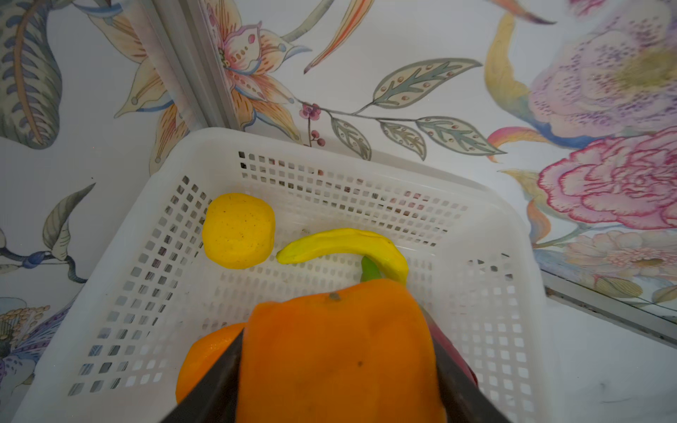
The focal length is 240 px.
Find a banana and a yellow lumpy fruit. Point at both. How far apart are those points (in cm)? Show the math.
Banana: pixel (346, 240), depth ≈ 27.1 cm
Yellow lumpy fruit: pixel (238, 231), depth ≈ 22.2 cm
Difference in the image plane ≈ 10.5 cm
Depth difference = 27.1 − 22.2 = 4.9 cm
Straight-line distance = √(difference in the image plane² + depth difference²) = √(10.5² + 4.9²) = 11.6 cm
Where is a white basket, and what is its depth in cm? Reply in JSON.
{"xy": [156, 297], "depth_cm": 20.6}
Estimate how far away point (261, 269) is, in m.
0.28
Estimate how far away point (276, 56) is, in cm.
23.2
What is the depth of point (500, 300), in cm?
22.3
